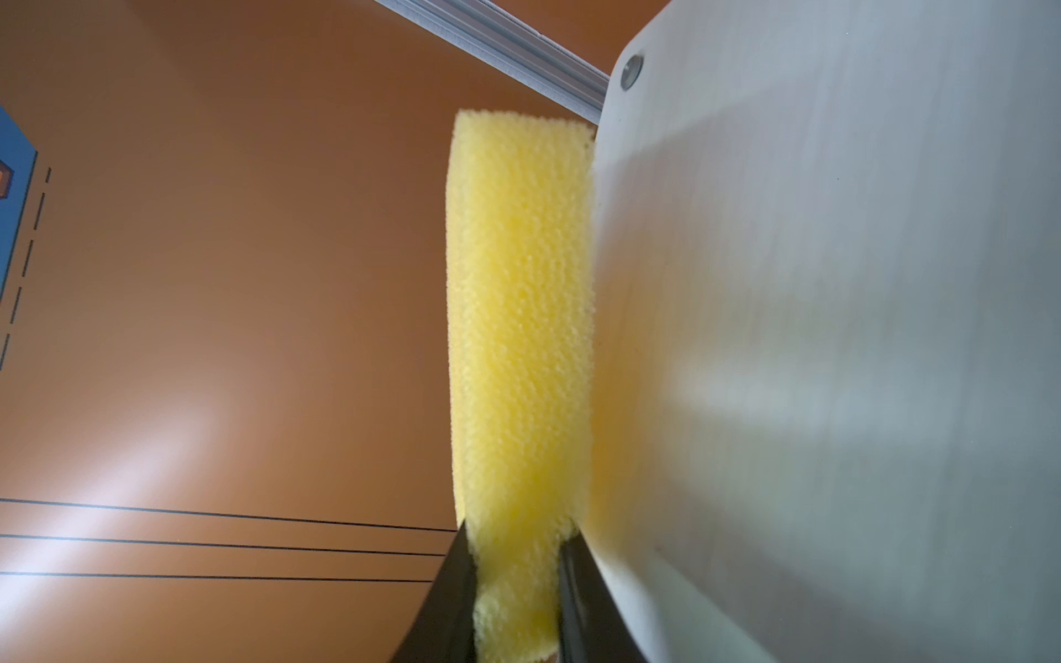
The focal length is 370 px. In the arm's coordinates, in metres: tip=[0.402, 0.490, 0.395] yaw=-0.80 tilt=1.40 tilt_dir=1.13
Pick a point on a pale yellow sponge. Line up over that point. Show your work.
Pale yellow sponge: pixel (521, 162)
Where the gripper would land: (608, 544)
Error right in the image: about 0.062 m (as if seen from straight overhead; perspective puts the point's pixel left of the landing spot)
Error up in the image: about 0.045 m
Image right, in the arm's axes = (cos(yaw), sin(yaw)) = (cos(-0.80), sin(-0.80)) = (0.697, -0.717)
Image up, in the arm's axes = (-sin(yaw), cos(yaw)) = (0.717, 0.697)
Move = error right * image right + error up * image up = 0.062 * (0.697, -0.717) + 0.045 * (0.717, 0.697) = (0.075, -0.013) m
Target = tip + move = (0.402, 0.490) + (0.075, -0.013) = (0.477, 0.477) m
Length of the move = sqrt(0.075^2 + (-0.013)^2) = 0.076 m
Already lined up (within 0.02 m)? 0.076 >= 0.02, so no
